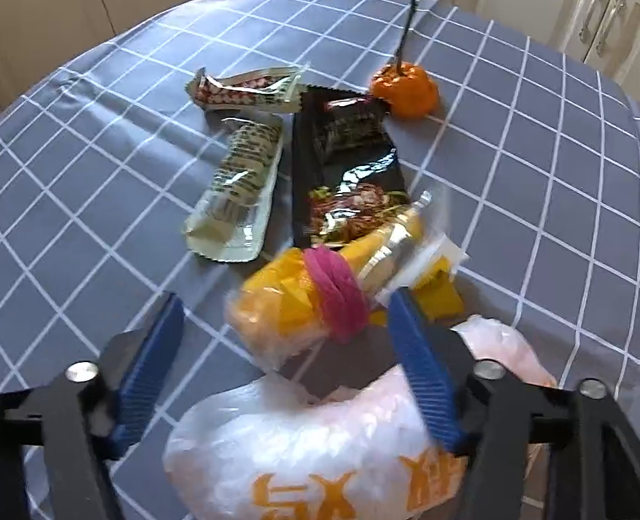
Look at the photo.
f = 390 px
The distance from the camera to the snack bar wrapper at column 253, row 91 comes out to 18 centimeters.
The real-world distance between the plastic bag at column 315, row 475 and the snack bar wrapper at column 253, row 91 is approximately 17 centimeters.
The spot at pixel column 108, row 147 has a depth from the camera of 19 centimeters.
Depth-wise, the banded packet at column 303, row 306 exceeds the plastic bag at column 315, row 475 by 4 centimeters.
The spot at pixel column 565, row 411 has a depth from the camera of 7 centimeters.
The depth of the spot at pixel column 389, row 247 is 14 centimeters.
